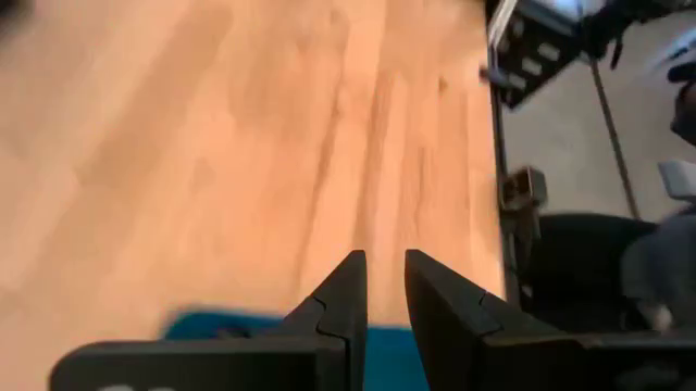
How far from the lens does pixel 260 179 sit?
336mm

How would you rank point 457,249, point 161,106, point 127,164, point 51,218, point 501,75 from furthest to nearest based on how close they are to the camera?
point 501,75 > point 457,249 > point 161,106 > point 127,164 > point 51,218

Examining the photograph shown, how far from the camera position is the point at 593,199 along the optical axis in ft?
6.056

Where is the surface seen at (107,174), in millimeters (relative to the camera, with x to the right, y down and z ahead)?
(-201, -21, 288)

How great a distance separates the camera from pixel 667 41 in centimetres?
319.5

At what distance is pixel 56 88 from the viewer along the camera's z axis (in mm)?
301

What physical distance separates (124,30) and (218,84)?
10.3cm

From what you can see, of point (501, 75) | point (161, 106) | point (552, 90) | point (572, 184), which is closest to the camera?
point (161, 106)

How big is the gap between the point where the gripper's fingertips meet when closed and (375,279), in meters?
0.234

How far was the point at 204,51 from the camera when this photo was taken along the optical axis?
37.4 centimetres

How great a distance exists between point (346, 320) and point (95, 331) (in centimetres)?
26.1

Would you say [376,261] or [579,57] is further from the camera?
[579,57]

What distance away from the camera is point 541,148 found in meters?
1.867

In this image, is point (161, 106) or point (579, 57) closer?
point (161, 106)

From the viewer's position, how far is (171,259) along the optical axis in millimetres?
279

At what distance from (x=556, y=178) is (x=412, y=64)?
5.376 feet

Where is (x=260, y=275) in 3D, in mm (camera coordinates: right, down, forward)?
(-77, 65, 299)

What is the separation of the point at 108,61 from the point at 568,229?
869 millimetres

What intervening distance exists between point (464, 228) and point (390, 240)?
99mm

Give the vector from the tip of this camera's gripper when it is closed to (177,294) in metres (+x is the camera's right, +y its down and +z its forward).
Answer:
(-0.144, 0.055, 0.161)

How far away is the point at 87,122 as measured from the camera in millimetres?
299

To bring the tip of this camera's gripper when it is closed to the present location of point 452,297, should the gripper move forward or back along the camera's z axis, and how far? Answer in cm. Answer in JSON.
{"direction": "back", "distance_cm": 3.7}

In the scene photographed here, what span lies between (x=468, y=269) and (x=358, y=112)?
21.8 cm

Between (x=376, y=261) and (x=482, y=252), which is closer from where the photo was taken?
(x=376, y=261)

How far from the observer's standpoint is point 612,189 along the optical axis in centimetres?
194.9

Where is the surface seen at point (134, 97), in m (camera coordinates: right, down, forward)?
(-0.201, -0.095, 0.324)

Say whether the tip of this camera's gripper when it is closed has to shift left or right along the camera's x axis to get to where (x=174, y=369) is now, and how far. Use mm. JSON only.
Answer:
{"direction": "left", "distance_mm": 28}
